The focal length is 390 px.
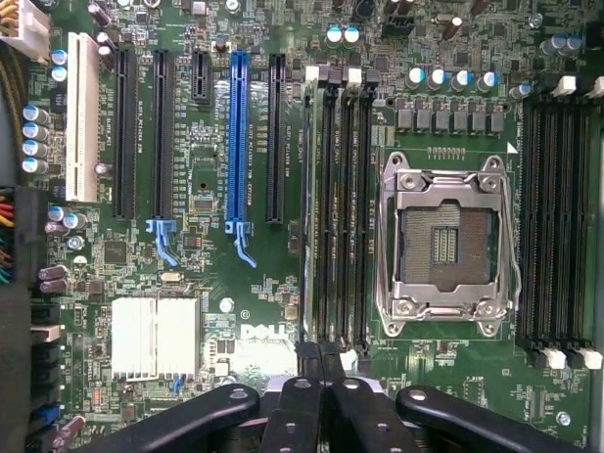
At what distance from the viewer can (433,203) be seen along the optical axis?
0.210 metres

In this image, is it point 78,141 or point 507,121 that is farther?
point 507,121

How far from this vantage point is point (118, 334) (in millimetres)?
202

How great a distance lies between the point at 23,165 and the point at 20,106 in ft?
0.109

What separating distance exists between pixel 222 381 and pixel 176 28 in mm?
198

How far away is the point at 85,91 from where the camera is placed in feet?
0.659

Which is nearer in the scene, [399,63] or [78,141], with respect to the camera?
[78,141]

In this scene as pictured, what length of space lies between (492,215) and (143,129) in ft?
0.661

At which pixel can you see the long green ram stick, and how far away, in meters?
(305, 210), 0.215 meters

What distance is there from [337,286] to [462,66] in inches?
5.68

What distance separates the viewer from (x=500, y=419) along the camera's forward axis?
8.8 cm

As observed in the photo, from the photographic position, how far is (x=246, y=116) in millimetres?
211

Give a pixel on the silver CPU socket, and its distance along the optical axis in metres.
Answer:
[444, 246], 0.216 metres

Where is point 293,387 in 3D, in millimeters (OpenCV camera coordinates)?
(-2, 45, 105)

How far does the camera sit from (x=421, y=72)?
0.691 ft

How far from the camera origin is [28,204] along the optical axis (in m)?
0.195

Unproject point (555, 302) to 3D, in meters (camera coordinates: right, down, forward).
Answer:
(0.146, 0.044, 0.218)

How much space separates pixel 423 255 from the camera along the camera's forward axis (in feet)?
0.707
